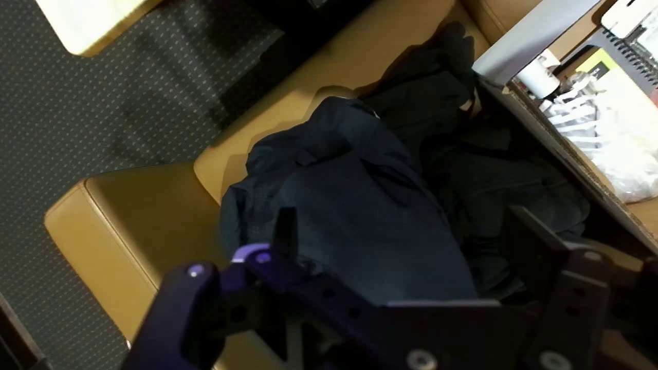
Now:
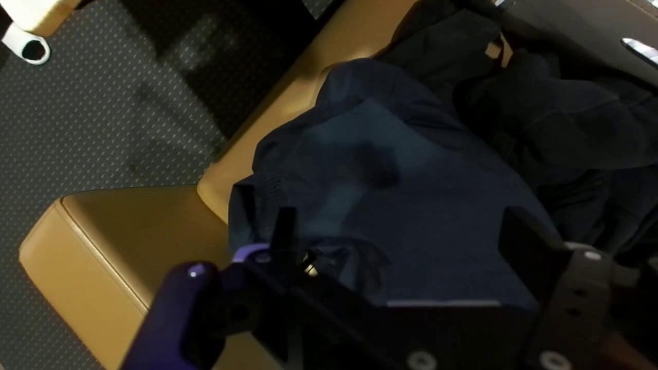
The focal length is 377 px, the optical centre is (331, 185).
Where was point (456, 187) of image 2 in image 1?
[402, 236]
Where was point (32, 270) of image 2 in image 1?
[55, 236]
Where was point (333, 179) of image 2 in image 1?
[311, 213]
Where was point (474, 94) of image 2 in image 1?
[435, 154]
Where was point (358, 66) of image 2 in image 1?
[347, 106]
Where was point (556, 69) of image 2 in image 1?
[506, 140]
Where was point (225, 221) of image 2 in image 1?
[217, 202]
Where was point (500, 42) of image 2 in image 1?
[473, 97]
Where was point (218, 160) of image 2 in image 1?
[215, 146]
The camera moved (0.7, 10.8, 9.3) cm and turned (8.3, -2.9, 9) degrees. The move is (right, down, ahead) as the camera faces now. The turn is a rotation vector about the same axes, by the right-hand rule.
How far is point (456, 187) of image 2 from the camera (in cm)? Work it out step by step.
Same point in image 1: (402, 236)
Lens distortion: small
Without the rotation = (402, 236) rotated by (-8.3, 2.9, -9) degrees = (436, 280)
Parallax in y = 280 − 187 = 93 px
Pixels from centre = 280 − 185 = 95 px
Depth = (focal length × move down − pixels from centre × move ahead) ÷ parallax = (377 × 10.8 − 95 × 9.3) ÷ 93 = (4071.6 − 883.5) ÷ 93 = 3188.1 ÷ 93 = 34.3 cm
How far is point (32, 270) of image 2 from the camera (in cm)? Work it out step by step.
Same point in image 1: (55, 236)
Lens distortion: small
Without the rotation = (55, 236) rotated by (-8.3, 2.9, -9) degrees = (89, 332)
Parallax in y = 332 − 270 = 62 px
Pixels from centre = 332 − 185 = 147 px
Depth = (focal length × move down − pixels from centre × move ahead) ÷ parallax = (377 × 10.8 − 147 × 9.3) ÷ 62 = (4071.6 − 1367.1) ÷ 62 = 2704.5 ÷ 62 = 43.6 cm
